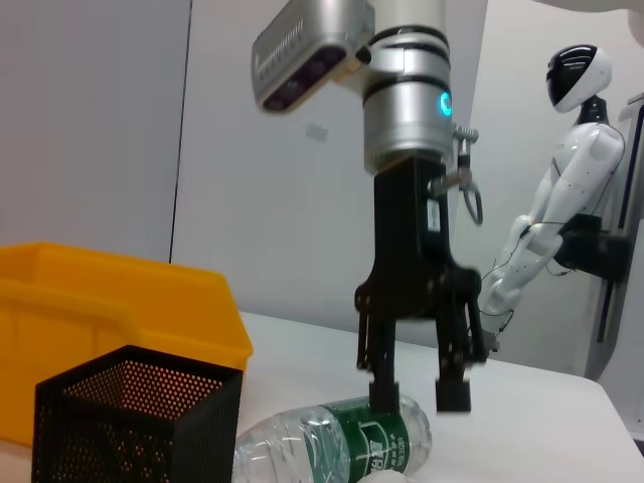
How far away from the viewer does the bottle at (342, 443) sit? 391 mm or so.
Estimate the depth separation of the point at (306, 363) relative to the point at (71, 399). Around 405 mm deeper.
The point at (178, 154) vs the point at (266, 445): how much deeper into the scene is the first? 507 mm behind.
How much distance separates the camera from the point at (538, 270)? Close to 1864 mm.
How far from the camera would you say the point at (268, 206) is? Somewhere near 873 mm.
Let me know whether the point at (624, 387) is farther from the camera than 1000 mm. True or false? True
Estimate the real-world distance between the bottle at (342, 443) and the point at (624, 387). Close to 1826 mm.
